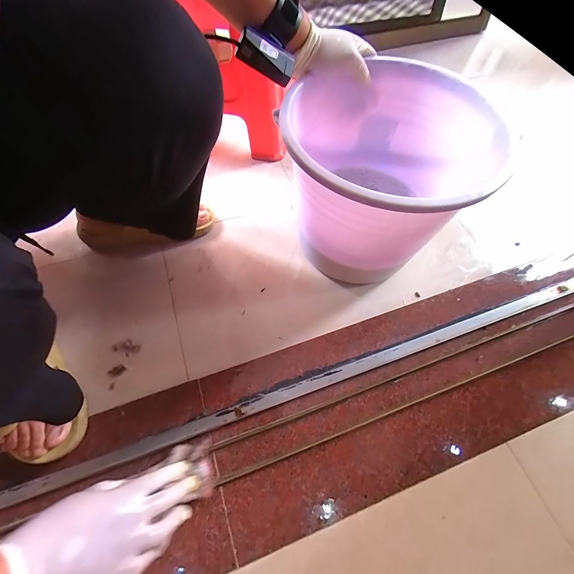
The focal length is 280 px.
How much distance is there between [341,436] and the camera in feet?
1.291

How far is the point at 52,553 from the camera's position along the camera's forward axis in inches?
9.38

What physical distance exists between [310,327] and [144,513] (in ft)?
1.015

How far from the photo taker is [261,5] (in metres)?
0.313

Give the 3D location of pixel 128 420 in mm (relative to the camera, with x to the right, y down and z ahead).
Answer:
(-222, 187, 398)

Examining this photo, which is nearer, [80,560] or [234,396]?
[80,560]

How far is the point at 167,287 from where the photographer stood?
51.7 cm

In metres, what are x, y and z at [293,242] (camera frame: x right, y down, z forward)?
(0.012, -0.089, 0.566)

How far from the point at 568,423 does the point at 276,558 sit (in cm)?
44.0

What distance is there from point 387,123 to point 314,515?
57.7 cm

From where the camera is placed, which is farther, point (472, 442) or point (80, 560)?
point (472, 442)

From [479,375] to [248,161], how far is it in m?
0.639

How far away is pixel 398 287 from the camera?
0.525 metres

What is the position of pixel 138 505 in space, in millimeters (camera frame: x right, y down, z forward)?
(-158, 233, 303)

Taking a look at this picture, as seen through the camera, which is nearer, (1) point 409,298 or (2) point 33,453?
(2) point 33,453

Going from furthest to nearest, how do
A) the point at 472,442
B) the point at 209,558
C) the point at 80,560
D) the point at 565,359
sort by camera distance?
1. the point at 565,359
2. the point at 472,442
3. the point at 209,558
4. the point at 80,560

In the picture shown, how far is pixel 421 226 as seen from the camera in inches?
13.74

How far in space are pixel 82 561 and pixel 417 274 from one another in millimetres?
587

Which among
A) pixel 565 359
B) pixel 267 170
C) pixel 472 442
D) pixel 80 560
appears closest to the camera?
pixel 80 560

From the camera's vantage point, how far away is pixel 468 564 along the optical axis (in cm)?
32.5

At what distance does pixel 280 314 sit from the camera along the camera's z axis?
0.492 metres

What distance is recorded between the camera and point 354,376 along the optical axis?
0.429 m

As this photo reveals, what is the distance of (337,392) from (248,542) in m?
0.209
